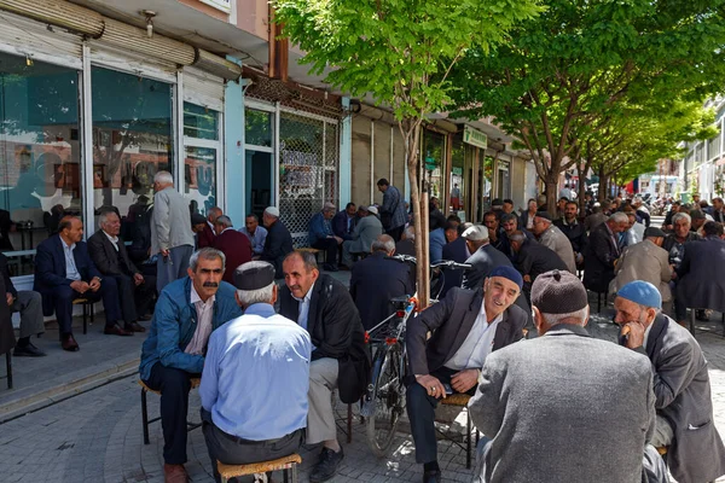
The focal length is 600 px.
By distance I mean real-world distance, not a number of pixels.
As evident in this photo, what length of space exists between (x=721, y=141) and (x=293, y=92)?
41.7m

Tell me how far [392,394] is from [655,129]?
19.8 metres

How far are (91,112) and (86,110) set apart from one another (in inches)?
3.9

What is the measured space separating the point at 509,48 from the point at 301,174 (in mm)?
5043

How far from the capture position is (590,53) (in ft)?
30.1

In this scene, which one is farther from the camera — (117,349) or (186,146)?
(186,146)

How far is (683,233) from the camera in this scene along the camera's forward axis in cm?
850

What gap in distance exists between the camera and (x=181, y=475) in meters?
3.73

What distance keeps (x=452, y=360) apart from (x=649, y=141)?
23350 millimetres

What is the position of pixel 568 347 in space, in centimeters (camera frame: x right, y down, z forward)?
(73, 38, 215)

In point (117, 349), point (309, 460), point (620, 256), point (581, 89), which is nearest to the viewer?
point (309, 460)

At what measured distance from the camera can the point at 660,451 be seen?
3287mm

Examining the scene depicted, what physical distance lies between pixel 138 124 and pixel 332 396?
6093 mm

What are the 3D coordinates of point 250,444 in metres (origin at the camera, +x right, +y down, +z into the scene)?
(-0.57, 1.03, 3.05)

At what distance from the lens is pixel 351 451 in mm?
4371

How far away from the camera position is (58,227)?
7.03 meters

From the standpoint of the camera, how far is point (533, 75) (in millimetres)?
10477

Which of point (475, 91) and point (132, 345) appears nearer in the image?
point (132, 345)

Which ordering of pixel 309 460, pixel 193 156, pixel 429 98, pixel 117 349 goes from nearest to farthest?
pixel 309 460, pixel 429 98, pixel 117 349, pixel 193 156

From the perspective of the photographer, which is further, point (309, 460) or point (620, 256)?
point (620, 256)

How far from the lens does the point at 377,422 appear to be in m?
4.31

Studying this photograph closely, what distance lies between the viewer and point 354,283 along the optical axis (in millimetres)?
5430

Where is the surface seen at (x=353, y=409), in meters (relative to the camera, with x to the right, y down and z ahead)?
(-0.08, 1.43, 5.12)
